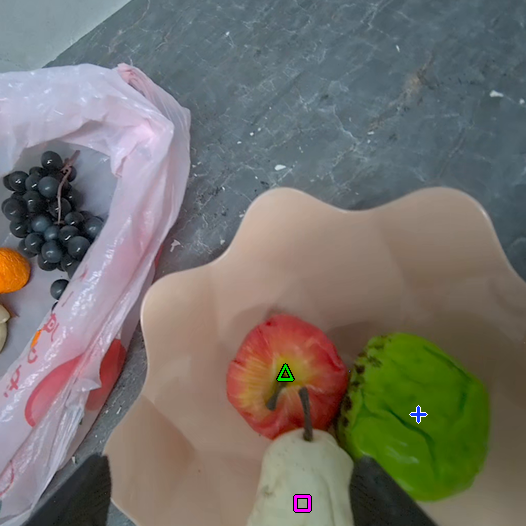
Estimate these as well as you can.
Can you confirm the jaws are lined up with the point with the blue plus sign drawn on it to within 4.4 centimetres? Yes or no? no
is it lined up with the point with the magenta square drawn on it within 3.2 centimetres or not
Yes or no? no
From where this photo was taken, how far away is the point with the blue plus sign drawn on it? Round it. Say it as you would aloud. fifteen centimetres
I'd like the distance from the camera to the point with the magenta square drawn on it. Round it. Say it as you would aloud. fifteen centimetres
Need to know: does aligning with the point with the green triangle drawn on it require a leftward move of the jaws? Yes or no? no
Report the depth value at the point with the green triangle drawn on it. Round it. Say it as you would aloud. eighteen centimetres
